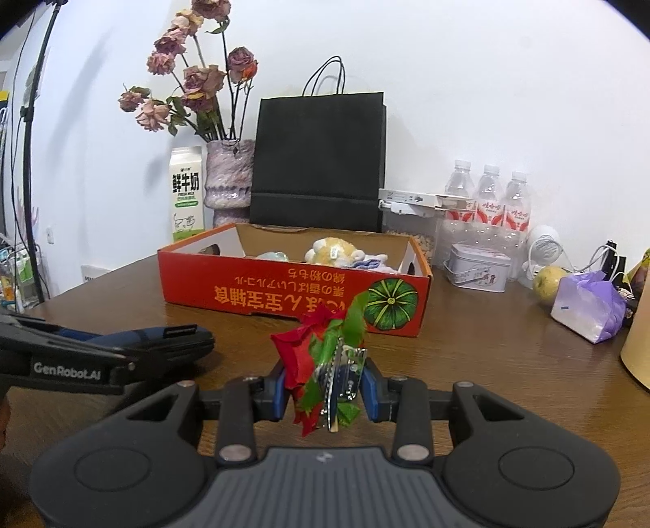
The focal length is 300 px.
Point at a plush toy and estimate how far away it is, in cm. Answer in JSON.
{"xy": [328, 252], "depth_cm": 35.5}
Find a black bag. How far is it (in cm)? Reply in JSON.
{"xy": [321, 147], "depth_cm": 51.0}
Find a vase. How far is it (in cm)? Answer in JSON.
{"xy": [228, 163], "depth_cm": 55.5}
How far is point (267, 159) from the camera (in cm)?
54.5
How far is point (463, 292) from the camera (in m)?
0.467
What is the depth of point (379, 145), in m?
0.469
